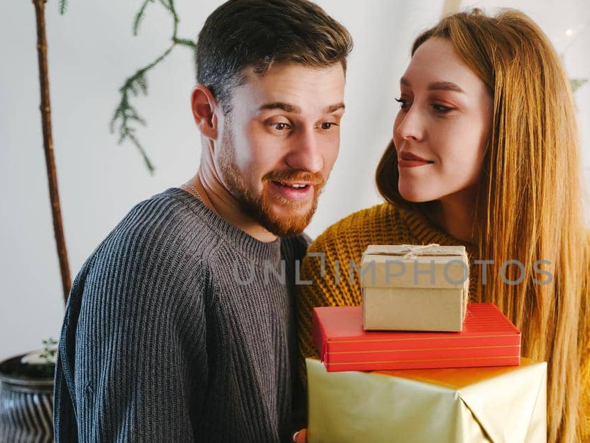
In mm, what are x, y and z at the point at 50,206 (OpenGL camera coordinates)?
(-541, 32, -2217)

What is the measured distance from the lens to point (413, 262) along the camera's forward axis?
99 centimetres

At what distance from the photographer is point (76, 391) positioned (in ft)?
3.53

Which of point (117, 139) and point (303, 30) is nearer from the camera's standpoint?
point (303, 30)

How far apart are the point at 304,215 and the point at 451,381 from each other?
0.36 meters

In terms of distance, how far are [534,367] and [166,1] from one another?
1520mm

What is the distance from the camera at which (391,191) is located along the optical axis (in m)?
1.54

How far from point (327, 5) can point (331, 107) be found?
114cm

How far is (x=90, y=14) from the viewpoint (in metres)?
2.30

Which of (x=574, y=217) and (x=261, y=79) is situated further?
(x=574, y=217)

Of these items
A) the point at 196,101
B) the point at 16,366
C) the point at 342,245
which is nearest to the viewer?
the point at 196,101

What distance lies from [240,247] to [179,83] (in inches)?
46.9

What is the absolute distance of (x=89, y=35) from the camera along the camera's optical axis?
2310 mm

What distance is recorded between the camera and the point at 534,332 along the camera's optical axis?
137 cm

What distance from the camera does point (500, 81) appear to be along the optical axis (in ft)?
4.47

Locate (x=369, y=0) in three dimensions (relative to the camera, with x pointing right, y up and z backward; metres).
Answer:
(0.18, 0.52, -2.29)

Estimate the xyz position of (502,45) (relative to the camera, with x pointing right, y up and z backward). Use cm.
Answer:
(30, 26, -139)

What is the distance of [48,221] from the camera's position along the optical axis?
2373 mm

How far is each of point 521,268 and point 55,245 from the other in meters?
1.25

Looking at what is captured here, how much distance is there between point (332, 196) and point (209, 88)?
1153mm

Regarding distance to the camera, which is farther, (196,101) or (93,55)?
(93,55)

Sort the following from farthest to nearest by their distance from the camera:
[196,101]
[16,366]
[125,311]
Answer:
[16,366], [196,101], [125,311]

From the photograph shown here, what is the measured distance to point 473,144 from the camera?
137 centimetres
